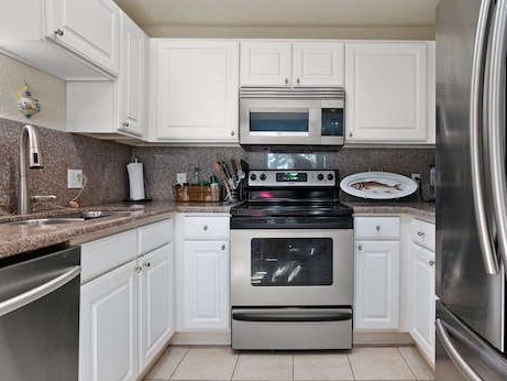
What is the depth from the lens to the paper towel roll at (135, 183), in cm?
286.3
